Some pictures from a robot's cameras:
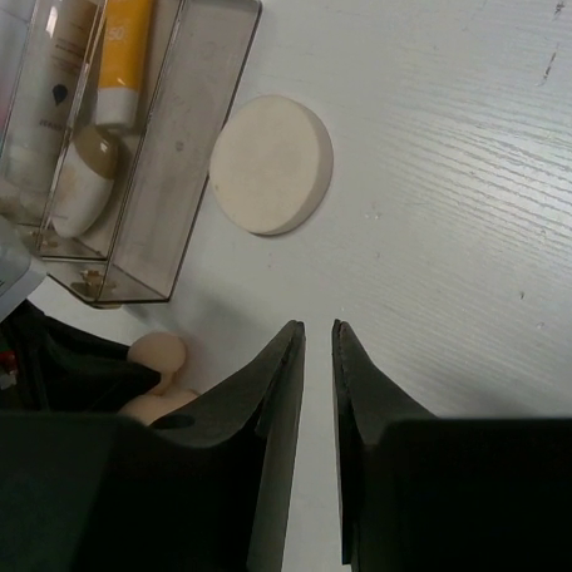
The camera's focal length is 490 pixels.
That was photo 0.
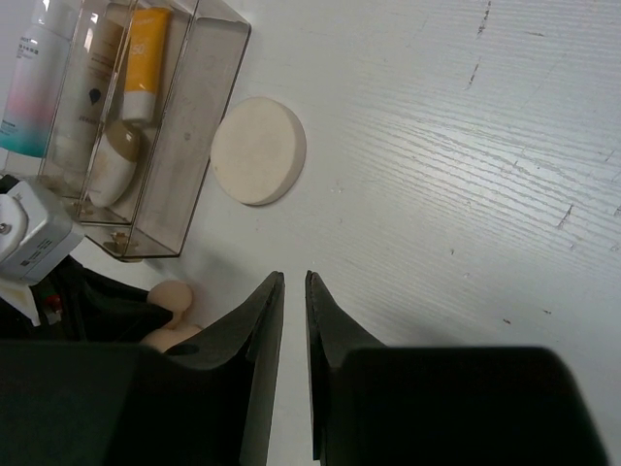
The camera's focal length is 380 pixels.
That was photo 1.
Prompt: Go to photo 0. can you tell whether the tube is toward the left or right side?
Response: left

